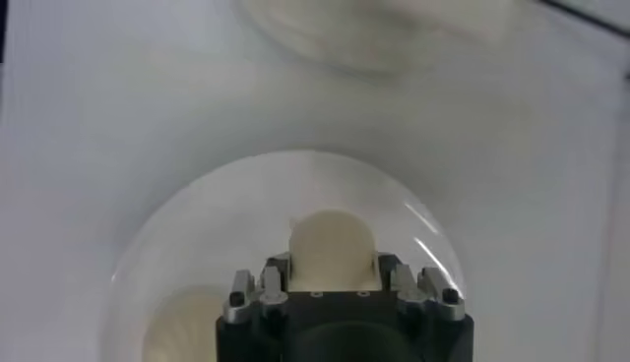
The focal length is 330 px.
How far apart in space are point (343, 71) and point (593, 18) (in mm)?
280

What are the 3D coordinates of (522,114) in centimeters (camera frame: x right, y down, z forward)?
(21.0, -7.2, 33.4)

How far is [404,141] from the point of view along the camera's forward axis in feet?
1.02

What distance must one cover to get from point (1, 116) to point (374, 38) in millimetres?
315

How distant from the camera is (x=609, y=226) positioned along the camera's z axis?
356 millimetres

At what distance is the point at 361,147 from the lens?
303mm

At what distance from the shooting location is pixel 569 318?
1.158ft

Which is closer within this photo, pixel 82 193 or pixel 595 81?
pixel 82 193

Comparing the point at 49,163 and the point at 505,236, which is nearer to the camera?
the point at 49,163

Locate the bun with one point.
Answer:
(332,246)

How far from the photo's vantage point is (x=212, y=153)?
28.0 centimetres

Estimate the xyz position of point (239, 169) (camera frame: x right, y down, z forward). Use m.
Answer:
(-0.064, -0.012, 0.266)

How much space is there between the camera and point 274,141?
289 millimetres

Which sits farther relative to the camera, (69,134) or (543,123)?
(543,123)

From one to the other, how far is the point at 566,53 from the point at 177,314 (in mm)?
456

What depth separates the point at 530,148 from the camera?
0.34 m

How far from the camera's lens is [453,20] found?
0.32 metres

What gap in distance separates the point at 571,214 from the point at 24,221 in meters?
0.52
